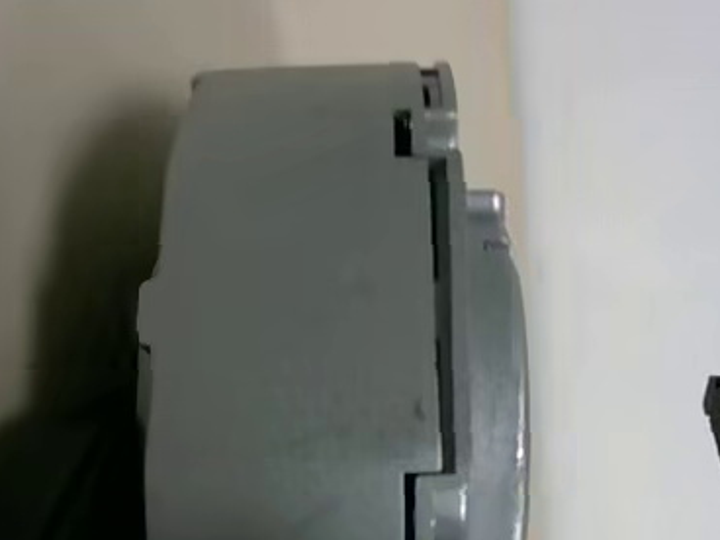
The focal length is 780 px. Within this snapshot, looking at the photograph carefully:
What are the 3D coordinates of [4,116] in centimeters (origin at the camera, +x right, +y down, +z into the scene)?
(-3.9, -1.6, 8.7)

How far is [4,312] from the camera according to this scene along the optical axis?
0.085 meters

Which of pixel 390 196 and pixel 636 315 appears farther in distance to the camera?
pixel 636 315

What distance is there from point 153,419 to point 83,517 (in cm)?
1.2

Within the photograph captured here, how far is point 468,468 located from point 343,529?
1.2cm

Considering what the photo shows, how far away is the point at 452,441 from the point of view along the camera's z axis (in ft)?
0.222

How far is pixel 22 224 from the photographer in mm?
89

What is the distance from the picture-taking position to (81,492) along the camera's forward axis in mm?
70

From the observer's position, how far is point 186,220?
0.074 m

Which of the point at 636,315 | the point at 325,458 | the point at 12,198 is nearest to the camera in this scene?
the point at 325,458

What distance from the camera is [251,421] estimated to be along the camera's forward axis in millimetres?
68

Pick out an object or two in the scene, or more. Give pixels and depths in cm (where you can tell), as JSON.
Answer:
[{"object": "lid", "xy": [480, 417]}, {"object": "motor housing", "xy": [300, 439], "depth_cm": 6.7}]

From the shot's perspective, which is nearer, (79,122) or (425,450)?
(425,450)

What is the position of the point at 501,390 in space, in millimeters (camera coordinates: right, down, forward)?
(14, 12, 78)

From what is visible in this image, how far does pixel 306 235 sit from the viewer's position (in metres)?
0.074

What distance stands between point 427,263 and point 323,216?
1.1 centimetres

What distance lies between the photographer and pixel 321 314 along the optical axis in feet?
0.232
